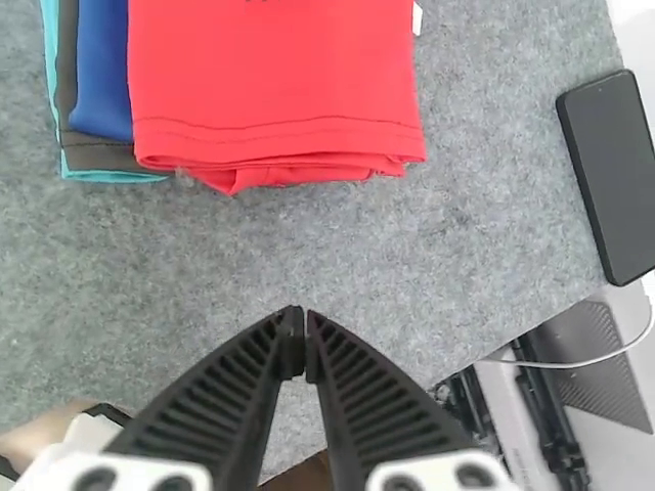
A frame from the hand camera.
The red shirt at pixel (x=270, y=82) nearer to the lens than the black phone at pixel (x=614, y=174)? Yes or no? yes
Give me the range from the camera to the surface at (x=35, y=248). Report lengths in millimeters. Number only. 242
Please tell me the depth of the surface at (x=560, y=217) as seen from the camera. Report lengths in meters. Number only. 0.367
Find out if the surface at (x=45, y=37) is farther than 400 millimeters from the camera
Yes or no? no
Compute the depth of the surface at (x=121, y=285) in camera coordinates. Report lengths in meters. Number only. 0.257
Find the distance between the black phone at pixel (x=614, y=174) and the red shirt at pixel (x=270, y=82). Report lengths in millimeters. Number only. 306
